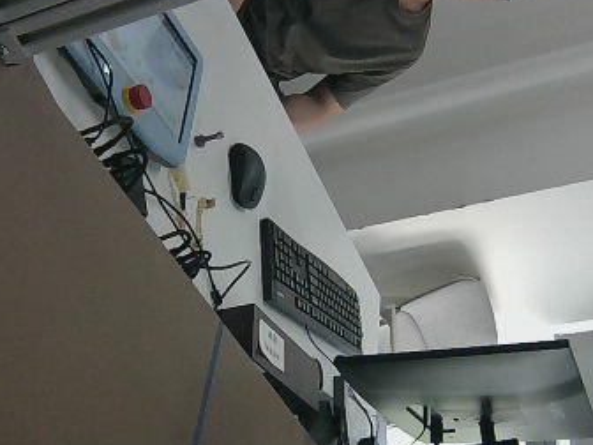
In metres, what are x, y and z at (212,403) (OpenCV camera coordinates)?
(-0.088, 0.189, 0.849)

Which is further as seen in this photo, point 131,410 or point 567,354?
point 567,354

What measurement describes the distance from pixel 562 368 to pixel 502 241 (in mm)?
1514

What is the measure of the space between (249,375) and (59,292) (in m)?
0.340

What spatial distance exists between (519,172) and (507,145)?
0.108 metres

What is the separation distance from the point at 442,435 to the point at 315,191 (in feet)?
1.788

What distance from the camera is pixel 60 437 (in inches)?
24.31

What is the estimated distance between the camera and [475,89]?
2.554 meters

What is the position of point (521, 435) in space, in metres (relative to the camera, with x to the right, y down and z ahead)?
(0.381, 0.359, 1.358)

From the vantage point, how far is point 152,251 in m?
0.802

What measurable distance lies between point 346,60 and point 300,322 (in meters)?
0.743

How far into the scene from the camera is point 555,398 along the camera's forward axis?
1.177 meters

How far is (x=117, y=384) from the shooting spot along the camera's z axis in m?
0.701

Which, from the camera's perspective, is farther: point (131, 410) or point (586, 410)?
point (586, 410)

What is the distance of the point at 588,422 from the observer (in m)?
1.300

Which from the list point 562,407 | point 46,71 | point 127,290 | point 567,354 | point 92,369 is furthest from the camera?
point 562,407

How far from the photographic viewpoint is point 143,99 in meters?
0.964

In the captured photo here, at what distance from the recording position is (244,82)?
4.583ft

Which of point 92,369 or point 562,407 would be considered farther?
point 562,407

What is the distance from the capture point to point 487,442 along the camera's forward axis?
4.133 ft

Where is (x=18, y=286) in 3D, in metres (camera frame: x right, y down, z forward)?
(-0.207, 0.048, 0.613)

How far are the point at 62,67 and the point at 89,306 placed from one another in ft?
1.089

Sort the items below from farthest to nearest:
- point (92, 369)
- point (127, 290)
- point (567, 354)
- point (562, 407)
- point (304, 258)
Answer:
point (304, 258) → point (562, 407) → point (567, 354) → point (127, 290) → point (92, 369)
